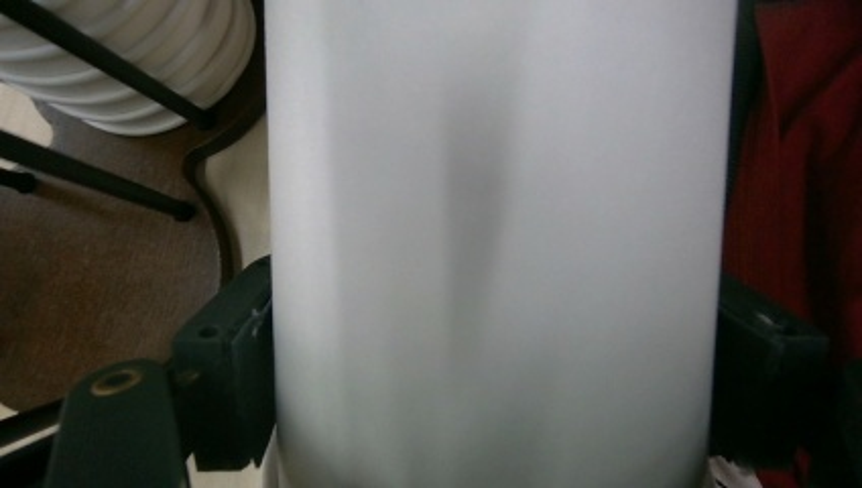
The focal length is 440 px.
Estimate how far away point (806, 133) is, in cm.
21.6
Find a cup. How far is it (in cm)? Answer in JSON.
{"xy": [499, 245], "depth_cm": 5.0}
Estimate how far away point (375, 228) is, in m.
0.053
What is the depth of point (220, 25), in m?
0.157
